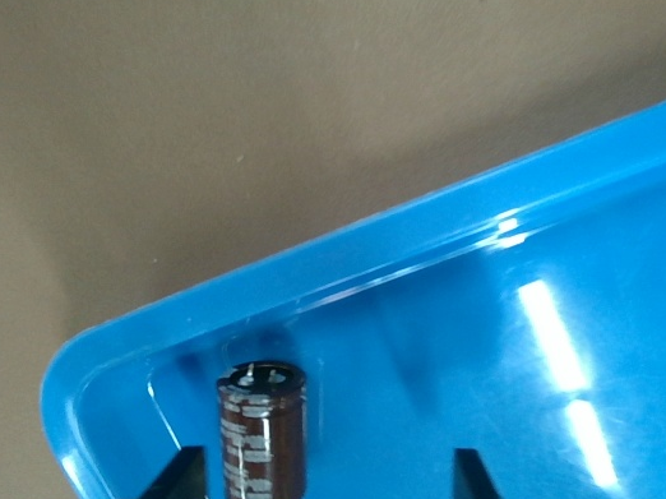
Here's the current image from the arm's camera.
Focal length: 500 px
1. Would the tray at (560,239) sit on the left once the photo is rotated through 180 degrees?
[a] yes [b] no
[a] yes
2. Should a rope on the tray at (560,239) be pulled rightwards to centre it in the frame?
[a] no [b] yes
[a] no
